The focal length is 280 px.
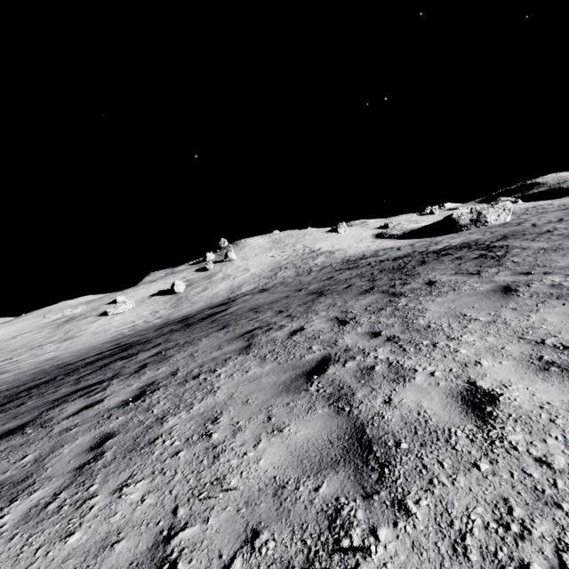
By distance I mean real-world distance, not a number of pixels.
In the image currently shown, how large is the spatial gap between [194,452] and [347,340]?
298 centimetres

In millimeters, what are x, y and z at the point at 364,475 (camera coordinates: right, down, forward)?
(573, 1359, 2027)

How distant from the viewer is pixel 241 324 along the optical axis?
31.6ft

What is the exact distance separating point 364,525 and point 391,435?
817 millimetres

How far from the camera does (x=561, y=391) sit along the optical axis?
7.95 feet

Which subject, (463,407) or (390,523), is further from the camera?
(463,407)

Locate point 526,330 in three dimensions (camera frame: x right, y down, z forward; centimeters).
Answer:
(313, 59, 367)

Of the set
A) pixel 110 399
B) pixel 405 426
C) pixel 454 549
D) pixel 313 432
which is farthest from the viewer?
pixel 110 399

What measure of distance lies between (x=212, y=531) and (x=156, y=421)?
81.1 inches

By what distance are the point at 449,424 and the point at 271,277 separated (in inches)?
1559

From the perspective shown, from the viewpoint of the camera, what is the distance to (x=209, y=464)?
8.32 ft

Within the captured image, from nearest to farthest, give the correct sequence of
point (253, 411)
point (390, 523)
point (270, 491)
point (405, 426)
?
point (390, 523) → point (270, 491) → point (405, 426) → point (253, 411)

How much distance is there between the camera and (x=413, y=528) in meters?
1.59

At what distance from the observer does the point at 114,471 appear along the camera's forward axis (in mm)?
2762

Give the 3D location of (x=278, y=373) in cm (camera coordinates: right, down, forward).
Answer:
(-8, 131, 416)

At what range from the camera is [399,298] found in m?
6.98

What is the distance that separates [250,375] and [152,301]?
45.1 metres

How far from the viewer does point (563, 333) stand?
3.38m

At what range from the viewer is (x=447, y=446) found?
2102 mm

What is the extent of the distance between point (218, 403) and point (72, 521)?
1.68m

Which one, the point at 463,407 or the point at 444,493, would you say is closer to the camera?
the point at 444,493

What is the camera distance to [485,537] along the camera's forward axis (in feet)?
4.82
